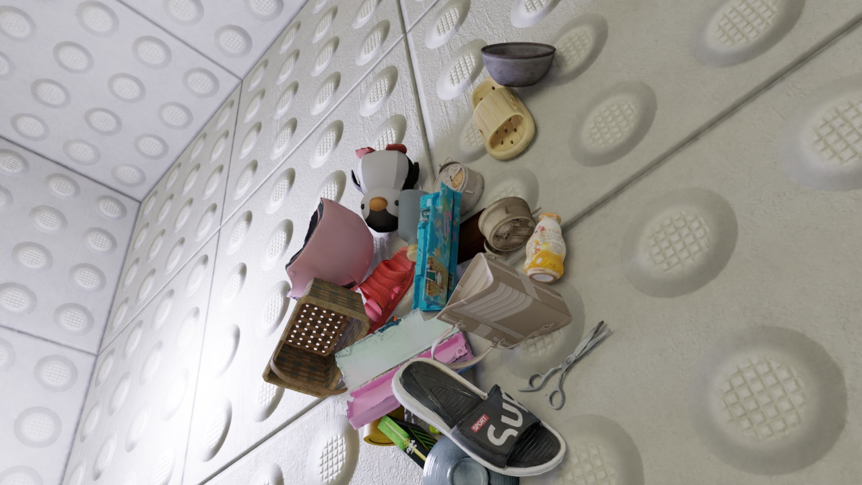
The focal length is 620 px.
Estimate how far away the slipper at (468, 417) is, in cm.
86.2
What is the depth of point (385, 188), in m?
1.316
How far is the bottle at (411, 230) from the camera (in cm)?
126.9
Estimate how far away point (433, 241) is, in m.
1.089
